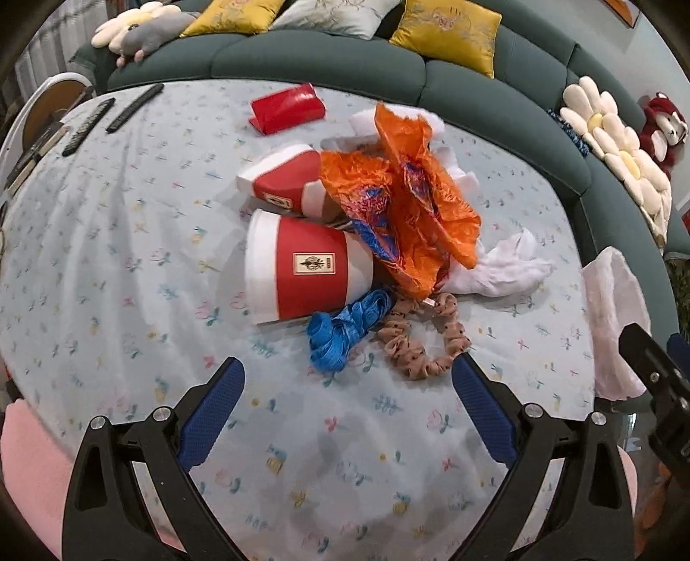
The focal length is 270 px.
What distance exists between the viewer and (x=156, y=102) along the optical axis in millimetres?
307

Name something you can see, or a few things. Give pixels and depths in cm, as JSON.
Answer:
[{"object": "brown scrunchie", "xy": [418, 348], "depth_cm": 18.5}, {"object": "blue ribbon", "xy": [341, 332], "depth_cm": 18.1}, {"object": "red flat pouch", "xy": [287, 108], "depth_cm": 27.7}, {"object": "floral tablecloth", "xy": [130, 268], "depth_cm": 18.3}, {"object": "orange crumpled wrapper", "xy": [410, 216], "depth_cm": 20.2}, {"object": "white glove", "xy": [500, 268], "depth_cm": 22.2}]

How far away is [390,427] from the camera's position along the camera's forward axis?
0.553 feet

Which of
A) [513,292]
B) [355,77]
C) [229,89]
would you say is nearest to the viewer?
[513,292]

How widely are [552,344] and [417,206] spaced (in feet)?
0.694

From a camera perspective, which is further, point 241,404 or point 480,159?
point 480,159

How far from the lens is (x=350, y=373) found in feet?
0.598

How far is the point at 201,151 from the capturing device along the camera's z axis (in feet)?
0.845

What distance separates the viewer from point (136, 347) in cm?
15.8

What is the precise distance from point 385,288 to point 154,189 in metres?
0.265

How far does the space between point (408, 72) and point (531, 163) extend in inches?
18.92

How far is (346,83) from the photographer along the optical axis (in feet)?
2.026

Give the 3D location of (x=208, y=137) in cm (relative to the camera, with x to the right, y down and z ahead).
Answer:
(-17.7, -18.4, 27.1)

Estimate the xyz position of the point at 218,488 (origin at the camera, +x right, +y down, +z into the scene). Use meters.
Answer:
(-0.090, 0.147, 0.127)

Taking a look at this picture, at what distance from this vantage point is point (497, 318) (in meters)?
0.220

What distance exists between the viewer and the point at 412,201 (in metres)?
0.195

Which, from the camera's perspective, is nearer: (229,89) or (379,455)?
(379,455)

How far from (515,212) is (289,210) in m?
0.285
